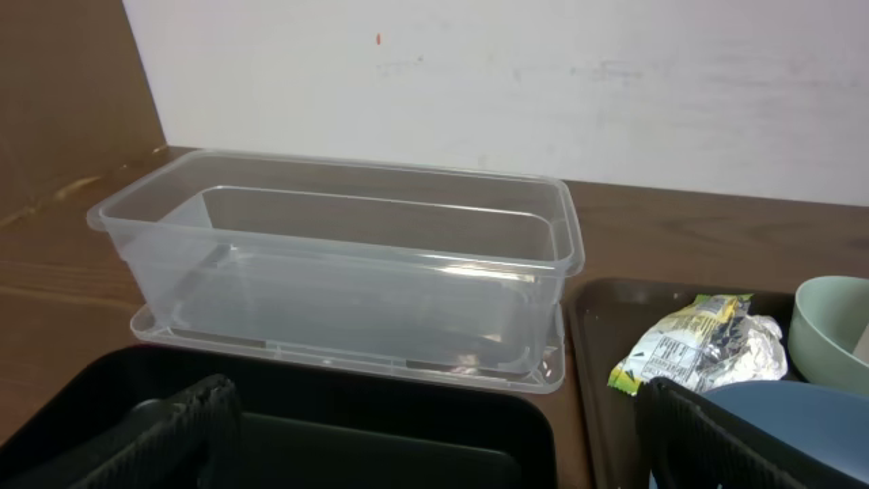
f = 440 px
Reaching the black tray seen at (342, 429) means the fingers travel 5.8 centimetres left, 15.2 centimetres down and 12.5 centimetres forward.
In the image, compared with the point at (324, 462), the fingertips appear higher.
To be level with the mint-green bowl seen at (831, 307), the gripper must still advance 21.7 centimetres.
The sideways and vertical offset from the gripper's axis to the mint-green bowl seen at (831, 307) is 31.1 centimetres right and 12.2 centimetres down.
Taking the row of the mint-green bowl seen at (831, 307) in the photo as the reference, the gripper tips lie below it.
